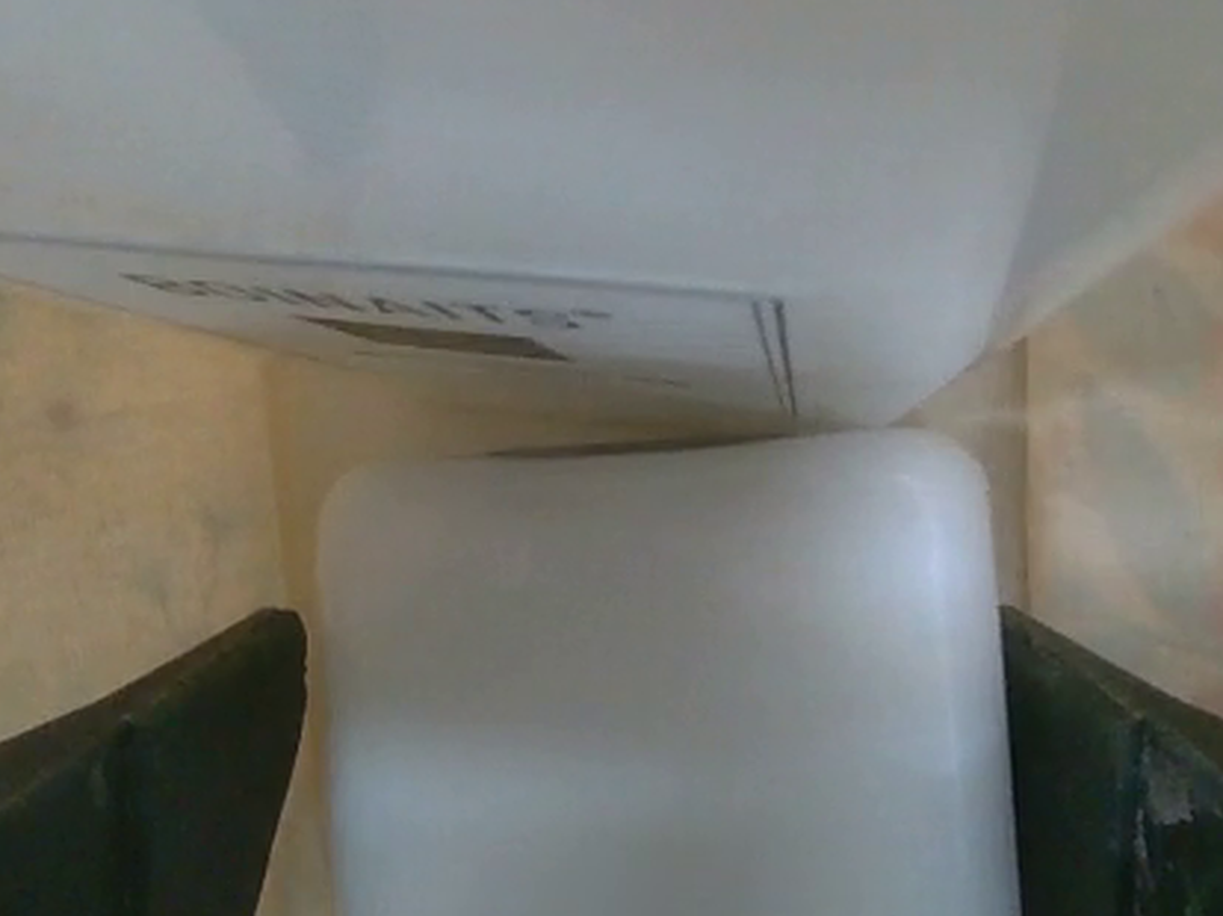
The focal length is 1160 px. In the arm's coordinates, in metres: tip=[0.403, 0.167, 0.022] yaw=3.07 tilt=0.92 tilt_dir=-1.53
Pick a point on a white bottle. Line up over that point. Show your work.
White bottle: pixel (675, 828)
Going straight down, the gripper lands at: (636, 581)
Gap right in the picture ≈ 0.009 m
Gap up in the picture ≈ -0.023 m
Picture right, in the arm's axes = (cos(yaw), sin(yaw)) = (cos(3.07), sin(3.07)) = (-0.997, 0.072)
Picture up, in the arm's axes = (-sin(yaw), cos(yaw)) = (-0.072, -0.997)
Move = gap right × picture right + gap up × picture up = 0.009 × (-0.997, 0.072) + (-0.023) × (-0.072, -0.997) = (-0.007, 0.024) m
Target = tip + move = (0.403, 0.167) + (-0.007, 0.024) = (0.396, 0.191) m
Distance to move = √((-0.007)² + 0.024²) = 0.025 m
Lined up before moving (within 0.02 m)? 0.025 ≥ 0.02, so no
